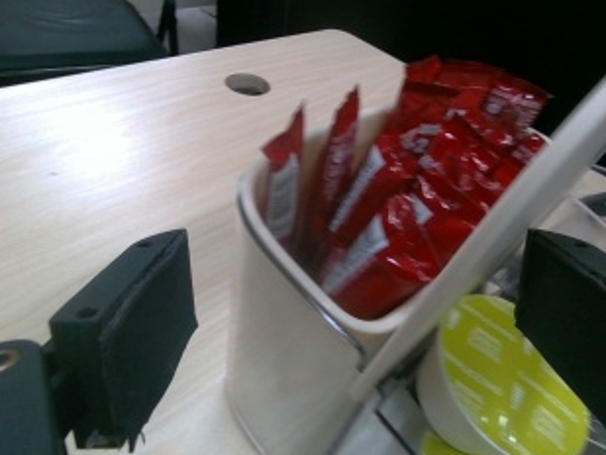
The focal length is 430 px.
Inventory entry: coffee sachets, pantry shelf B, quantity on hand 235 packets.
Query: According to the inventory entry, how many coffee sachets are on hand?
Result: 235 packets
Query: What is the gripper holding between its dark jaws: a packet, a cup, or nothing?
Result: Nothing
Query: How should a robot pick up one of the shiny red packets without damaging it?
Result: Pinch it gently by one end and lift it straight up so the wrapper doesn't tear.
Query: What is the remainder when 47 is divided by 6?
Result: The remainder is 5
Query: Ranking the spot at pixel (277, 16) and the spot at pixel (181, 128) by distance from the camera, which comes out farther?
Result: The spot at pixel (277, 16).
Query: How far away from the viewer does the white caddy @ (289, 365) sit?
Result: Approximately 14.0 centimeters.
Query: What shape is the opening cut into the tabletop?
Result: Round
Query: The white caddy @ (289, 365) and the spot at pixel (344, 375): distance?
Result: Approximately 3.0 centimeters.
